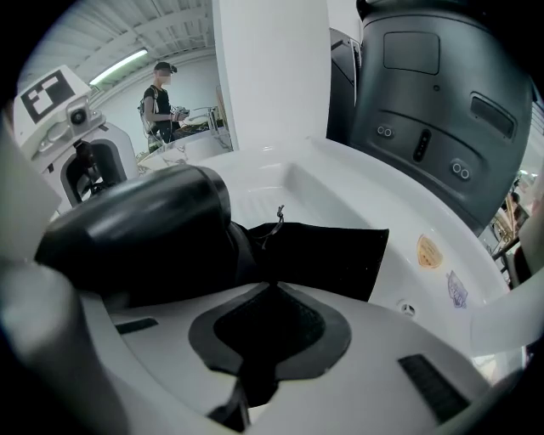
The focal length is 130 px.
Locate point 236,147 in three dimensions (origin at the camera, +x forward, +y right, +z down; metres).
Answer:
(0.265, -0.083, -0.161)

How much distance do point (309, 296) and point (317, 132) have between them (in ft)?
1.208

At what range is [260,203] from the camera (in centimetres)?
23.2

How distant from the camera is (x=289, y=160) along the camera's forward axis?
239 millimetres

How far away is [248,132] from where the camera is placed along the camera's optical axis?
0.241 m

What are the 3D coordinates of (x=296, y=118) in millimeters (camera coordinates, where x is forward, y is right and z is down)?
(253, 53, -233)

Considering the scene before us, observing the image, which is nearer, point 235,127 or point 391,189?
point 391,189

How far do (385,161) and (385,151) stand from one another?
0.094 ft

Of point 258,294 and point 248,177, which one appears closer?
point 258,294

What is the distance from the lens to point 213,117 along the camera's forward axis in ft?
1.784

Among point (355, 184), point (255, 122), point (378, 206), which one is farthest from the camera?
point (255, 122)

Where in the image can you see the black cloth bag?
[331, 251]

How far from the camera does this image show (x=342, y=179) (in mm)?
180

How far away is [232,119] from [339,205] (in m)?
0.262

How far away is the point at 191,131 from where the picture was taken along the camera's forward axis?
0.952m

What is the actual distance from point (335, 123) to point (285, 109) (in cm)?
50.6

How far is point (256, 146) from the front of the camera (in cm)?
26.9

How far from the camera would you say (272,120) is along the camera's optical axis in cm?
24.0
